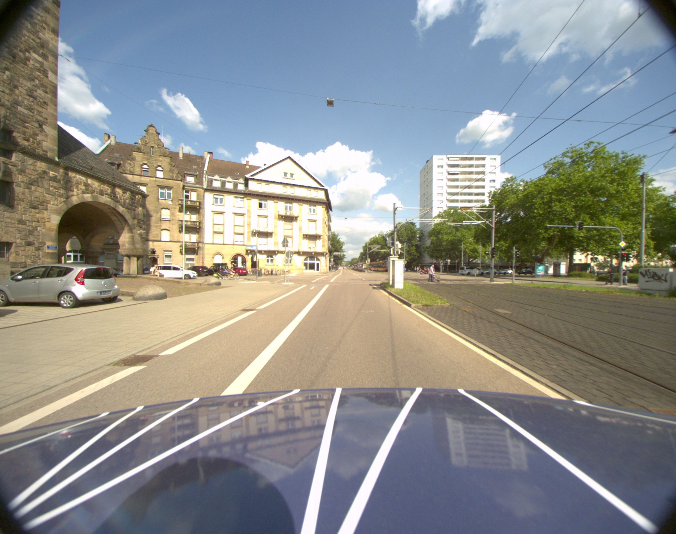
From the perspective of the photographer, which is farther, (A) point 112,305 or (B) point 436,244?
(B) point 436,244

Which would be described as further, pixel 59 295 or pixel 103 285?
pixel 103 285

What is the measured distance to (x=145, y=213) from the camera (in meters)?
17.7

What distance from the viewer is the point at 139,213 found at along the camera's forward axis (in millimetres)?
17224

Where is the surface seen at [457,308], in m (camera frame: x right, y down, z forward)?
(4.32, 1.43, 8.66)

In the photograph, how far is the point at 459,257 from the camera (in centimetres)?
7841

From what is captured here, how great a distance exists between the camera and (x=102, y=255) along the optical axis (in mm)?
17791

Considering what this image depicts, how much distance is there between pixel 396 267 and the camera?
14326 mm

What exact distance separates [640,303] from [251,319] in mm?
16780

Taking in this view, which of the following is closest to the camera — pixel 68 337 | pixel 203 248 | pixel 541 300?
pixel 68 337

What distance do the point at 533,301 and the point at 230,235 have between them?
45.0m

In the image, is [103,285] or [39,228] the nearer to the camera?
[103,285]

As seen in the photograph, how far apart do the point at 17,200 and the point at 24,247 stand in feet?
6.93

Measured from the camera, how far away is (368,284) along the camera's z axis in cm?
2161

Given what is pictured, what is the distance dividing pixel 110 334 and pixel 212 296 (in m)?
7.93

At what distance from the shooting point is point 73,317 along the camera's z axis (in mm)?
7810

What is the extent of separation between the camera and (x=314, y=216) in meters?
50.7

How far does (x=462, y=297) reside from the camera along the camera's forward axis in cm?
1225

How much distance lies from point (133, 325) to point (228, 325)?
2.71 m

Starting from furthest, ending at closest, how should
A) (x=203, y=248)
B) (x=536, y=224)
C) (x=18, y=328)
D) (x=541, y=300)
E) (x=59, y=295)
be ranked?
(x=203, y=248)
(x=536, y=224)
(x=541, y=300)
(x=59, y=295)
(x=18, y=328)

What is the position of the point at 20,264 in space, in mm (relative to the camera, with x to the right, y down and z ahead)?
(-14661, -248, 10919)

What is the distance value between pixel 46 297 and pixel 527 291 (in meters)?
23.8

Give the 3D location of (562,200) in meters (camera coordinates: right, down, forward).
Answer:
(31.41, -9.67, 33.41)
